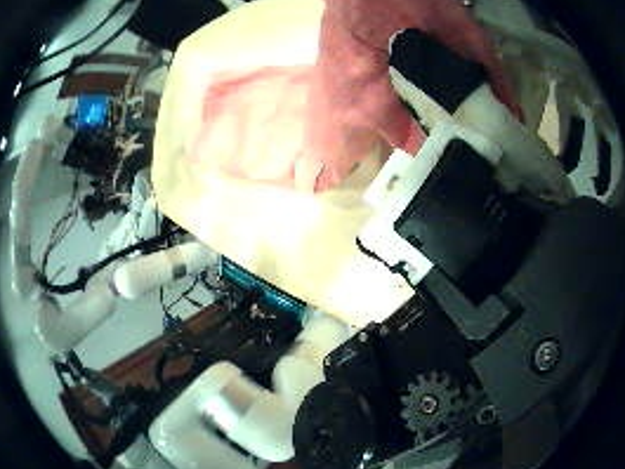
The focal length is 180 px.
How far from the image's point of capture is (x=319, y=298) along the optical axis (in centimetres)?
36.2

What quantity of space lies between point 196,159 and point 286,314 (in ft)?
1.616

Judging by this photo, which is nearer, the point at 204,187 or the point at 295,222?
the point at 295,222

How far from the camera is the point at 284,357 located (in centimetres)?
27.8

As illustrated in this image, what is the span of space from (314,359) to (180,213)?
604mm

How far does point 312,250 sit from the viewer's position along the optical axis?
34.1 cm

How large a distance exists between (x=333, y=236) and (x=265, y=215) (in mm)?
154

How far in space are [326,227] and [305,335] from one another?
21.5 centimetres

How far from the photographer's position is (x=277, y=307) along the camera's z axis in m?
0.493

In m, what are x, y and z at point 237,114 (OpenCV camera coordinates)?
(-0.152, -0.243, 0.298)

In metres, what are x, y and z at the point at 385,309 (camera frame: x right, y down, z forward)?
(0.137, 0.141, 0.306)

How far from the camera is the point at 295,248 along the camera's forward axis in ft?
1.166

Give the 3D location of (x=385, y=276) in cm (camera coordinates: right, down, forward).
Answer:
(12.6, 7.3, 29.2)

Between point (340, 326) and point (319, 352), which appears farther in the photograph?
point (340, 326)

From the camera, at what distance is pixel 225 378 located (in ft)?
0.658

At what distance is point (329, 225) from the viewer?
31.4cm

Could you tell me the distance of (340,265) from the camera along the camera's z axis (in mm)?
323

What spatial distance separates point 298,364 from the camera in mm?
254

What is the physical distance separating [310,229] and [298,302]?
227 mm

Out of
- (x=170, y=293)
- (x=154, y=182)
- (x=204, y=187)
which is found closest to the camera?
(x=204, y=187)

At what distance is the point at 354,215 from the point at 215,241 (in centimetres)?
39.0

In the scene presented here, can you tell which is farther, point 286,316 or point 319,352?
point 286,316

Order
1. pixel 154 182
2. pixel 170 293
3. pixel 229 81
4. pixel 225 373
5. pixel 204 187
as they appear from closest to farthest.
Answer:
pixel 225 373, pixel 229 81, pixel 204 187, pixel 154 182, pixel 170 293
